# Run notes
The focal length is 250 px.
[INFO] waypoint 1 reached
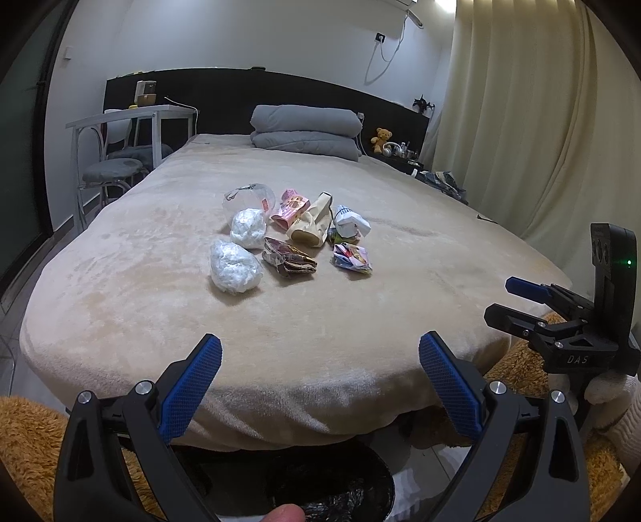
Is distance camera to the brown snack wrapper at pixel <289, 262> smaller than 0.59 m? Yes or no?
yes
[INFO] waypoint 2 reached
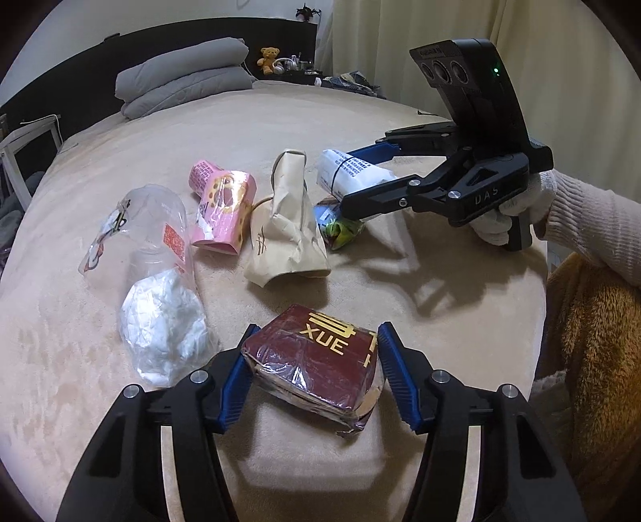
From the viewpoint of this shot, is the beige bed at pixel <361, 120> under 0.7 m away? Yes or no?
yes
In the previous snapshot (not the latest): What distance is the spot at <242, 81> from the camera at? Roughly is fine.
1.46 m
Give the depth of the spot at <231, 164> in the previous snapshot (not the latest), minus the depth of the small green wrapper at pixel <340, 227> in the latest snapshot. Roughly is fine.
0.58 m
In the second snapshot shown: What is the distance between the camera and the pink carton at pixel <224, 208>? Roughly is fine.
0.17 m
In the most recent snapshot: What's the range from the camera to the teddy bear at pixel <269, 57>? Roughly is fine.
1.40 m
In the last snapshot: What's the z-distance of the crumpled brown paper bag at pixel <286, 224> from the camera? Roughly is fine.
0.14 m
